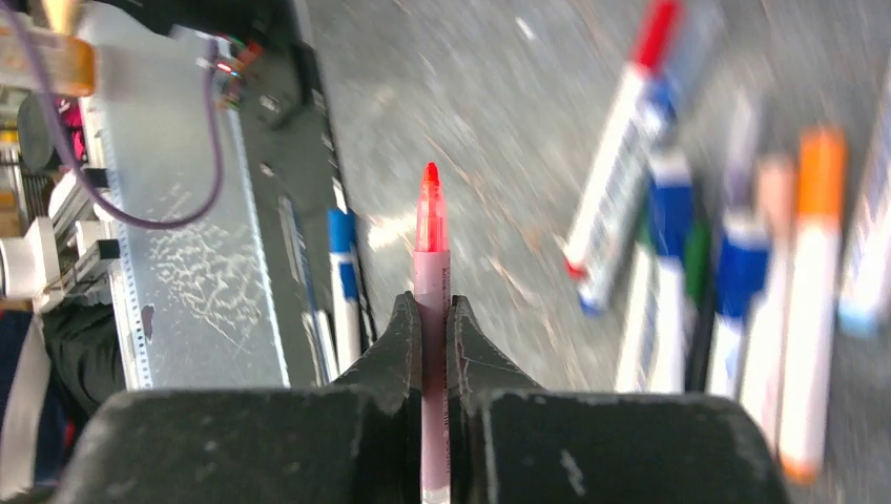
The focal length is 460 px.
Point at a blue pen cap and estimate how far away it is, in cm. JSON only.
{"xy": [744, 257], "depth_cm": 16.0}
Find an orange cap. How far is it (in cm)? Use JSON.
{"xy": [824, 149], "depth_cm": 15.3}
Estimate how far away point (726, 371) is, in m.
0.171
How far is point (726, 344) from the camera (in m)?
0.170
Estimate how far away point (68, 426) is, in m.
0.811
